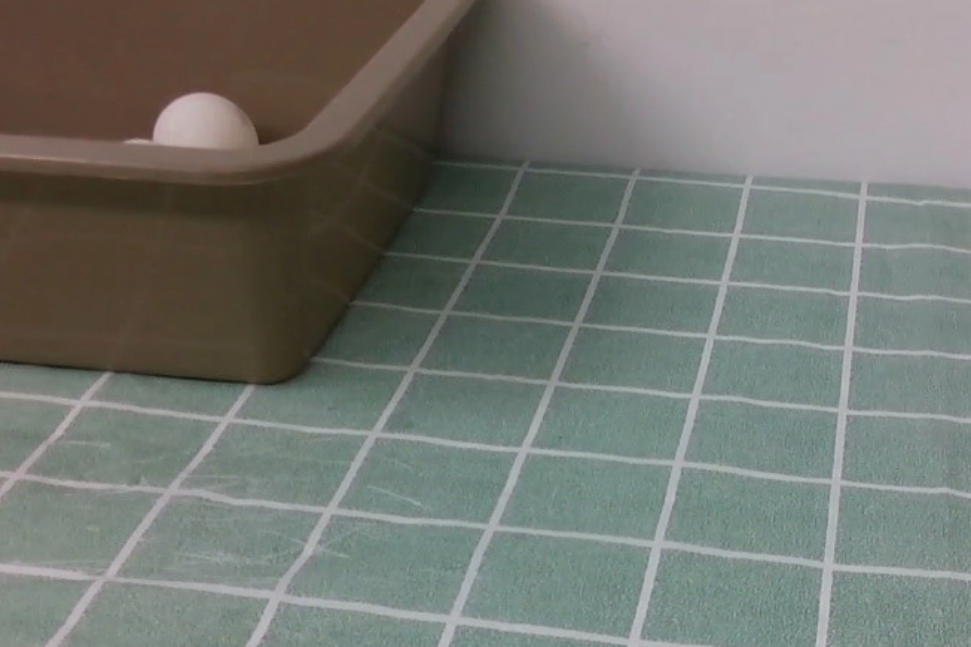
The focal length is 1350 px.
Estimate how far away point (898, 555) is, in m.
0.377
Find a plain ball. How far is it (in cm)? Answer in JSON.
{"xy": [202, 121], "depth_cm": 52.9}
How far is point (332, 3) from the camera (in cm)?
54.1
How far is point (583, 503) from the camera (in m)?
0.395
